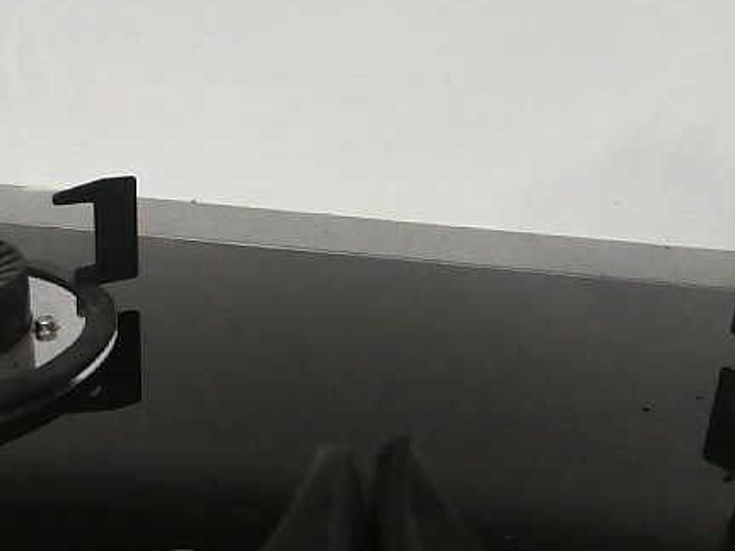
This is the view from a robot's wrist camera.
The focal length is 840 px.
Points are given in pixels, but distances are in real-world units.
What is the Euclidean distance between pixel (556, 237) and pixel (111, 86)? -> 31.5 centimeters
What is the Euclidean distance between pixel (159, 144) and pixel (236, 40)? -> 9.0 centimeters
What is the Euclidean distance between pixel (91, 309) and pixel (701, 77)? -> 39.5 centimeters
